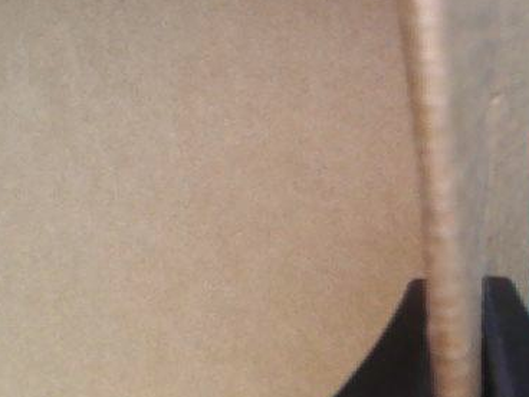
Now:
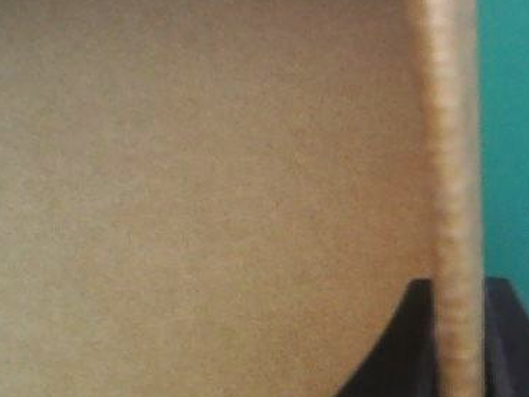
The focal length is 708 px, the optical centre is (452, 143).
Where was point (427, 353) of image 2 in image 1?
on the gripper
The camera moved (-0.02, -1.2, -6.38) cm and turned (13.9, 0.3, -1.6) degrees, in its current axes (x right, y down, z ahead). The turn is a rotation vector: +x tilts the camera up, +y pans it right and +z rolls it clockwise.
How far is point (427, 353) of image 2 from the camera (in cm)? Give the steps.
In image 1: it moves with the camera, so can't triangulate
Depth by eye ~ 9.2 cm
